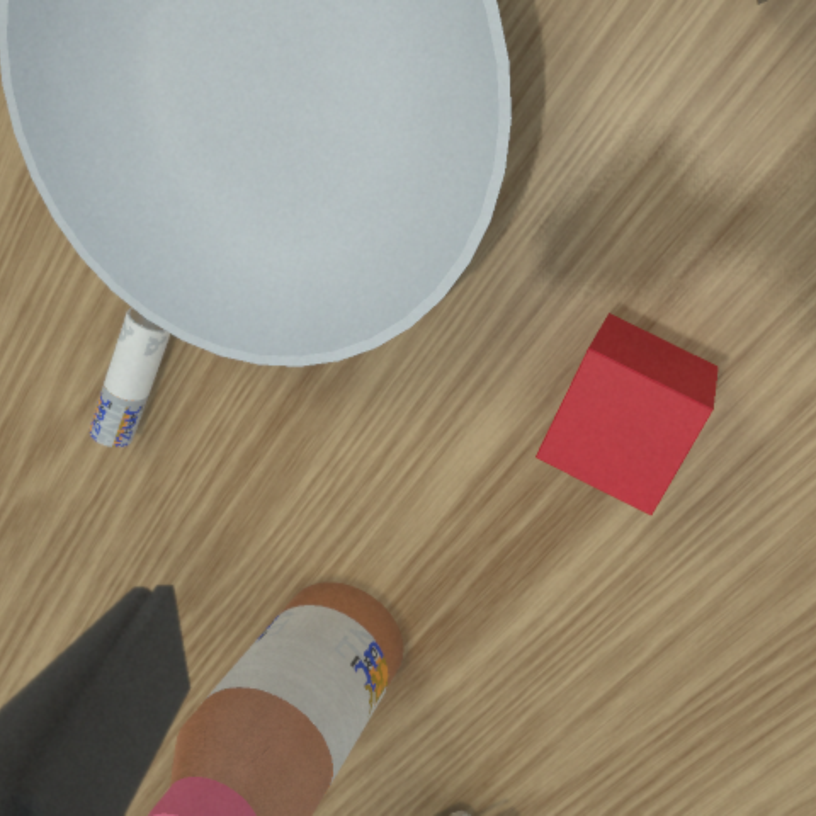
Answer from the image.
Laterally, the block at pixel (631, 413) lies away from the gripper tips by 2.1 cm right.
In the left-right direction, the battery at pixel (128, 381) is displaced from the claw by 13.6 cm left.
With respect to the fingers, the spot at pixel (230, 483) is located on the left.
